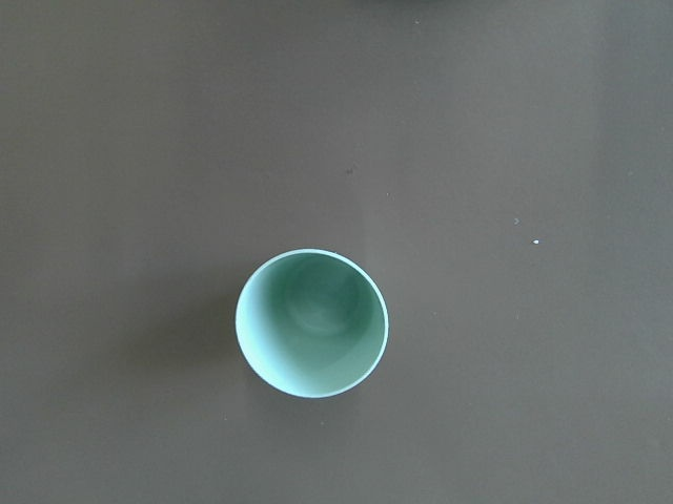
<question>Report the point-to-point distance between point (563, 371) and point (623, 250). In inches, please.</question>
<answer>3.5 inches.</answer>
<question>dist point (370, 263) to point (339, 161)? In inches, please.</question>
<answer>2.8 inches.</answer>
<question>What is the distance between the camera and point (11, 149)? In inches, please.</question>
<answer>13.1 inches.</answer>
<question>Let me check the distance from point (646, 481) to point (98, 365). In inches, please.</question>
<answer>15.1 inches.</answer>
<question>Are the camera and point (339, 161) separated by more than 30 inches? Write 1 for yes and 0 for no.</question>
<answer>0</answer>
<question>How far into the scene is point (563, 371), counting from the camera? In inches, please.</question>
<answer>12.7 inches.</answer>
<question>How far away does point (623, 250) sit from the point where this was shot? In inches, please.</question>
<answer>12.3 inches.</answer>
<question>How far back from the lens is point (98, 365)? In inches, please.</question>
<answer>13.5 inches.</answer>
